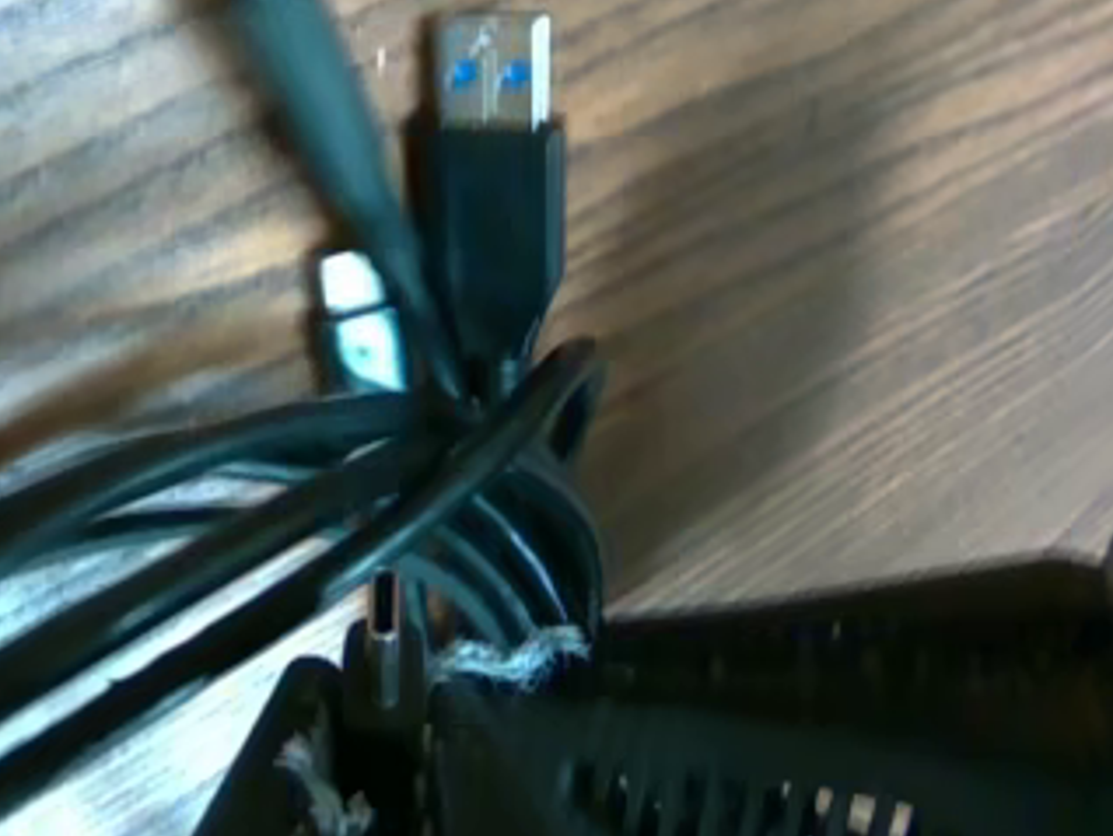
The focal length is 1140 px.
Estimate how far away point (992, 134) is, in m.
0.203
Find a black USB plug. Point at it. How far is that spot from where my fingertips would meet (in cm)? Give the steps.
Where the fingertips would meet: at (391, 722), depth ≈ 9.5 cm
Black USB plug: at (495, 138), depth ≈ 13.7 cm
Forward = object depth - fingertip depth = 13.7 - 9.5 = 4.2 cm
Right of the fingertips ≈ 1.2 cm
Down from the fingertips ≈ -5.6 cm
Straight-line distance = sqrt(forward^2 + right^2 + down^2) = sqrt(4.2^2 + 1.2^2 + (-5.6)^2) = 7.1 cm
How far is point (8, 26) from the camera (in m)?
0.108
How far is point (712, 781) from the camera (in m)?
0.142
